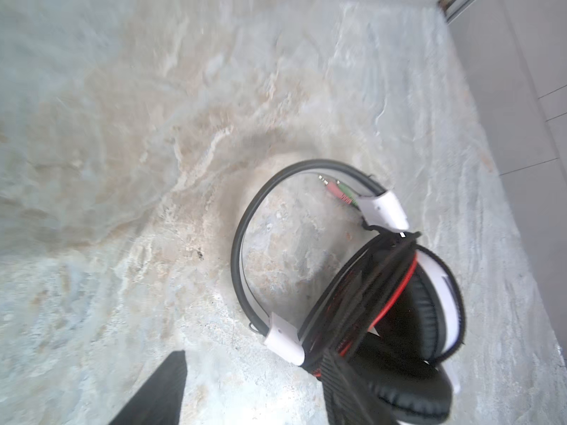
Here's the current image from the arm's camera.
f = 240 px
**Question:** How far is point x=509, y=306 from me, looking through this camera, in centimeters?
**Answer:** 40.1 centimeters

**Question:** What's the distance from my viewpoint to point x=113, y=203, in centimeters?
**Answer:** 19.4 centimeters

**Question:** Quick one: depth of point x=370, y=75, in centimeters?
**Answer:** 37.0 centimeters

**Question:** Estimate the camera's range to point x=455, y=203. Report lengths in centimeters.
**Answer:** 39.4 centimeters

**Question:** How far does the camera sit from point x=176, y=373, in centimeters?
**Answer:** 8.1 centimeters

**Question:** Is point x=401, y=215 further back in the scene than point x=491, y=239? (yes/no)
**Answer:** no

**Question:** dist point x=113, y=203 to point x=176, y=373, in centimeters?
**Answer:** 17.1 centimeters

